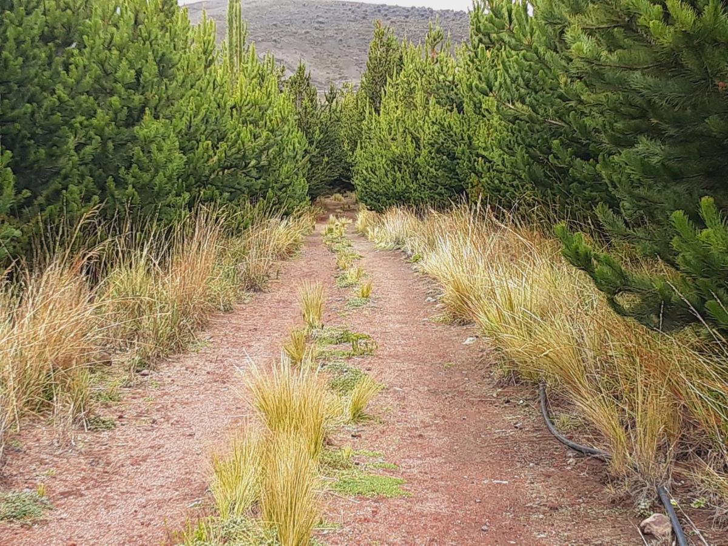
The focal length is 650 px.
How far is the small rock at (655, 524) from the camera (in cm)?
278.3
